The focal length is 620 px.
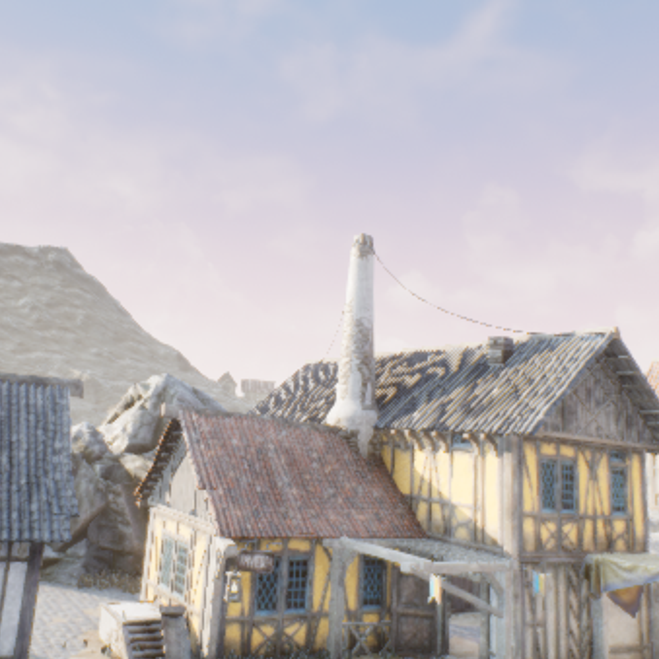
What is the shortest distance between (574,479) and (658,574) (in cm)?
268

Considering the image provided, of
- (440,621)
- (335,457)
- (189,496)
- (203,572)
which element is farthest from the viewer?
(335,457)

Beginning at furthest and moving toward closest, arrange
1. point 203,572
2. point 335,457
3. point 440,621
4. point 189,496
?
point 335,457
point 440,621
point 189,496
point 203,572

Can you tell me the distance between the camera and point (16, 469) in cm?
1162

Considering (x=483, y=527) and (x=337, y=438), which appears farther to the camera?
(x=337, y=438)

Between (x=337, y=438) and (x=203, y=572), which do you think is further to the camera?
(x=337, y=438)

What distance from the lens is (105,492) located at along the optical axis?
21.5 m

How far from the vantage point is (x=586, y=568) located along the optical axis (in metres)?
17.6

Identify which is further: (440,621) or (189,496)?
(440,621)

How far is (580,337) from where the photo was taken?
61.5 feet

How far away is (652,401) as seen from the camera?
19.2m

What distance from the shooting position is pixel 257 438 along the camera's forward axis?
56.7 feet

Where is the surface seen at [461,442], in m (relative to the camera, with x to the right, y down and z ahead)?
(3.37, 3.04, 17.79)

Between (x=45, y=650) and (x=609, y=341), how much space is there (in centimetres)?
1605

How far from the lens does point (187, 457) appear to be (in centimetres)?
1646

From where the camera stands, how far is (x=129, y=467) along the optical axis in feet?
73.0

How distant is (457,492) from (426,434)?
5.62 ft

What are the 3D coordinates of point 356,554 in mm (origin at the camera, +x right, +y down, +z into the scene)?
(555, 5853, 16741)

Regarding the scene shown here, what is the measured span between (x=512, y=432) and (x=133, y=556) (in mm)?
13156

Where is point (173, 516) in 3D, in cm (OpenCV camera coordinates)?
(-424, 502, 1638)

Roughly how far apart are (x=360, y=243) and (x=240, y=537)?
10.7m

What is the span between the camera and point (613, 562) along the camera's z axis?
17100mm

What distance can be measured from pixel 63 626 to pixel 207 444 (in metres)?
5.97
